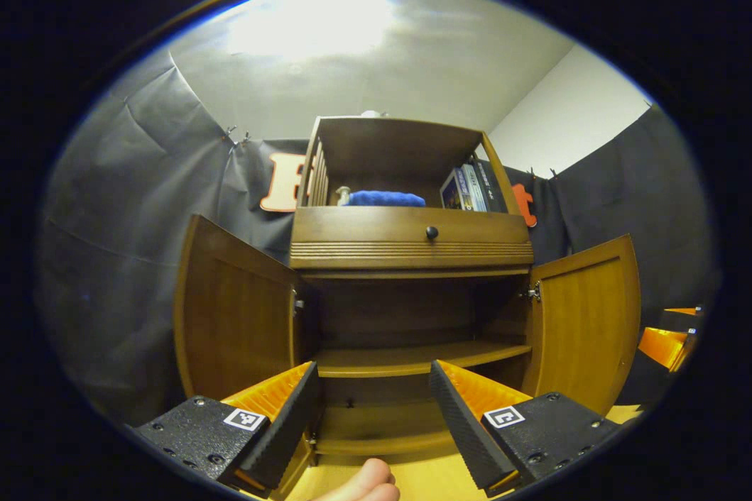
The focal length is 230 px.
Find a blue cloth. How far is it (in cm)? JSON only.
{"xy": [366, 197], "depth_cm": 49.7}
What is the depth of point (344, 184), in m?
0.828
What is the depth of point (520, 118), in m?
1.417
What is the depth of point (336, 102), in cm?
156.7
